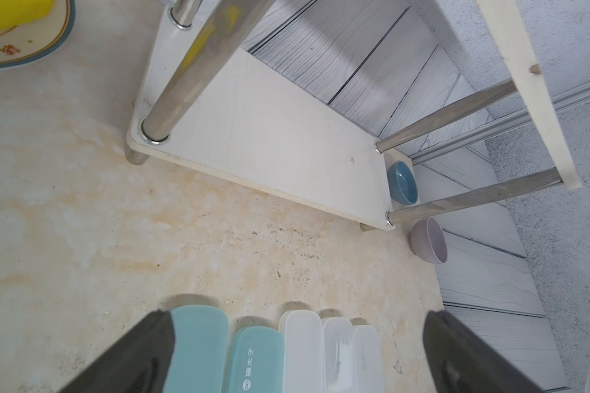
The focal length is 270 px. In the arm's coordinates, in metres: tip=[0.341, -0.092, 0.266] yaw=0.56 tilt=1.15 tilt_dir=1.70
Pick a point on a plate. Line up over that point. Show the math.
Plate: at (12, 46)
Spot straight below the gripper: (109, 325)
Gap right in the picture ≈ -0.149 m
Gap up in the picture ≈ 0.221 m
Picture right, in the arm's axes = (cos(yaw), sin(yaw)) = (cos(0.56), sin(0.56)) = (0.847, 0.531)
Picture up, in the arm's axes = (-sin(yaw), cos(yaw)) = (-0.531, 0.847)
Move = gap right * picture right + gap up * picture up = -0.149 * (0.847, 0.531) + 0.221 * (-0.531, 0.847) = (-0.244, 0.108) m
Goal = tip + move = (0.341, -0.092) + (-0.244, 0.108) = (0.097, 0.016) m
Distance to move = sqrt((-0.244)^2 + 0.108^2) = 0.267 m
Already lined up (within 0.02 m)? 0.267 >= 0.02, so no
